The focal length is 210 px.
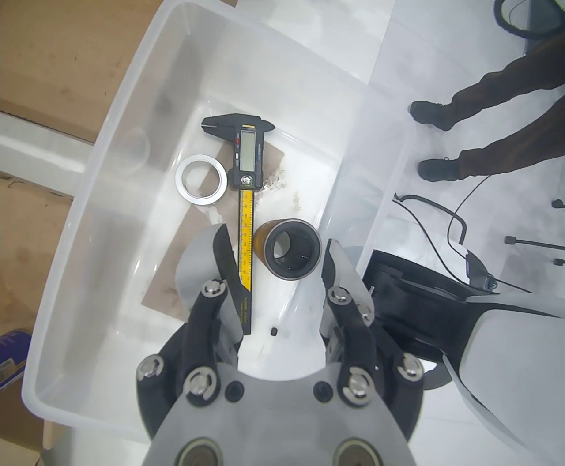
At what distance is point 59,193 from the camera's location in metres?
0.195

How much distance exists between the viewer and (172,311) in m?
0.223

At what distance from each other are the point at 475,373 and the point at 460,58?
1.644 m

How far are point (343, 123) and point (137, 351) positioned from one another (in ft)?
1.027

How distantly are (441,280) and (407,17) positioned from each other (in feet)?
4.479

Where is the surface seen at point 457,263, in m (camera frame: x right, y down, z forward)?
(0.648, 0.077, 0.736)

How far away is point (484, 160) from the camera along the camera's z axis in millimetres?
809

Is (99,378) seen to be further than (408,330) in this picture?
No

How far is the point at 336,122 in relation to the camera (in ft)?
0.641

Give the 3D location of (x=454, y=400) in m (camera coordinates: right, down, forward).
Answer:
(1.097, 0.983, 1.198)

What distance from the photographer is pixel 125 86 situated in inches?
4.71

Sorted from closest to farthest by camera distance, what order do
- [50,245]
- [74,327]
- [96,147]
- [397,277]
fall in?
[96,147] → [74,327] → [50,245] → [397,277]

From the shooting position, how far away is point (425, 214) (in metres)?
1.081

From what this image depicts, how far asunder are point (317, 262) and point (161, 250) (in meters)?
0.159

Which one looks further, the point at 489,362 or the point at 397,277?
the point at 397,277

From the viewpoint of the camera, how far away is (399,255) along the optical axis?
70.3cm

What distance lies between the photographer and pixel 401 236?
0.708 m

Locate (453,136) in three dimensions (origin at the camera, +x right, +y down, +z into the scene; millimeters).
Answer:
(949, -575, 1088)

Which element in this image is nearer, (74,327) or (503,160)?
(74,327)

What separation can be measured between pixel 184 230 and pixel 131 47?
0.194 m

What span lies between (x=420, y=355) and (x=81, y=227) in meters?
0.960

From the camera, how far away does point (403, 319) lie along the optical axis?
29.23 inches

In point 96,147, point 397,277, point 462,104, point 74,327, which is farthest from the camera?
point 462,104
